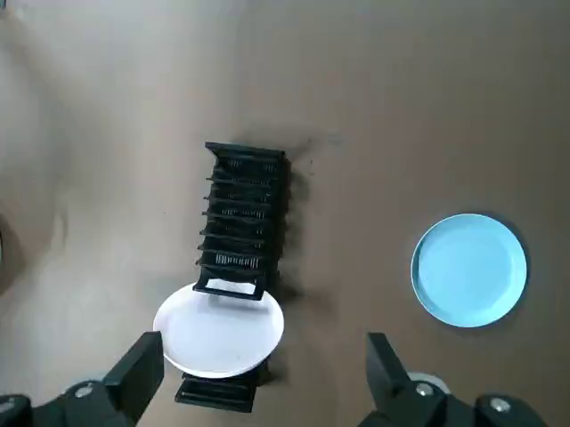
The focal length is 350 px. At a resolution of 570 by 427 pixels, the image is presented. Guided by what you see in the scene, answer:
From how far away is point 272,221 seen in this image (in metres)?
0.545

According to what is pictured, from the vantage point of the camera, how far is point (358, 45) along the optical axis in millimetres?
567

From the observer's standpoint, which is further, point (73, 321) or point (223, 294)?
point (73, 321)

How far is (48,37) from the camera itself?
58.5 cm

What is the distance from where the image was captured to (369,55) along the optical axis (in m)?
0.567

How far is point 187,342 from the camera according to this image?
474 millimetres

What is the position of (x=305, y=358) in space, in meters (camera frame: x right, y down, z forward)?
(0.032, 0.242, 0.580)

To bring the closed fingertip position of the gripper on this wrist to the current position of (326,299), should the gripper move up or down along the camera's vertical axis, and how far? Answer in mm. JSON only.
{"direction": "down", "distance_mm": 87}

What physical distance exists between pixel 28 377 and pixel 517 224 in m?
0.870

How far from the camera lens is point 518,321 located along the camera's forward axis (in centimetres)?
56.4

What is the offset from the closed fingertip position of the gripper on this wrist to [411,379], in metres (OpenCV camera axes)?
(0.046, -0.005, -0.051)

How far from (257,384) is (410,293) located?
0.299 metres

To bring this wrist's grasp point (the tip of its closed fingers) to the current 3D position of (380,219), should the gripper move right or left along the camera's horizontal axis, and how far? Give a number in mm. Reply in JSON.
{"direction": "right", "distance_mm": 165}

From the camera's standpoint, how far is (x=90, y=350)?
59.2 centimetres

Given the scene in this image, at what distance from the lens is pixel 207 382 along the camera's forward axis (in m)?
0.532

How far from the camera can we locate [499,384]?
1.860ft

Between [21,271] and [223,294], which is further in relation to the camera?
[21,271]

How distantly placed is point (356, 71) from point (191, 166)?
31.8 cm

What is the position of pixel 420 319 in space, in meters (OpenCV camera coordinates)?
(0.224, 0.175, 0.571)

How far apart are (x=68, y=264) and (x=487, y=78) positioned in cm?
77.1

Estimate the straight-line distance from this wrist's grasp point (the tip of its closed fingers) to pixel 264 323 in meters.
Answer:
0.380

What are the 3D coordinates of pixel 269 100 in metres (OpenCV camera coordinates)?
(-0.028, -0.192, 0.575)

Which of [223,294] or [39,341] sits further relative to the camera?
[39,341]

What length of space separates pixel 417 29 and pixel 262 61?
26.0 cm

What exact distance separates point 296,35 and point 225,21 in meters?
0.120
